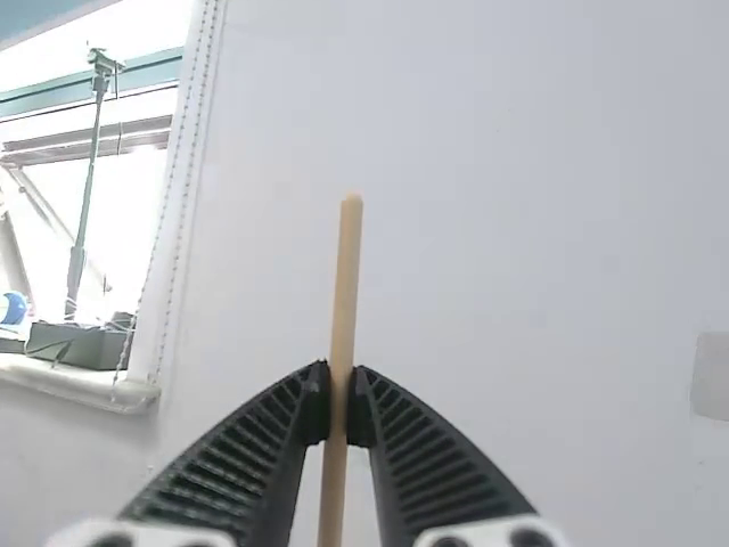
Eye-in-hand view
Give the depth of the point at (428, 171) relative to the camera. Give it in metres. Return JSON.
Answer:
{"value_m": 0.508}
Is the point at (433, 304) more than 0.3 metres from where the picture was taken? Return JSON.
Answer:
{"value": true}
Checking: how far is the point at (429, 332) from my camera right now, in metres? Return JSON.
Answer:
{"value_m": 0.480}
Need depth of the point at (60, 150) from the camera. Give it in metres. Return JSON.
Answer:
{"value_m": 1.378}
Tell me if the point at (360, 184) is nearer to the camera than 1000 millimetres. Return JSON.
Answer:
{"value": true}
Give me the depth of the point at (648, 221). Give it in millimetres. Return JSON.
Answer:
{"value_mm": 404}
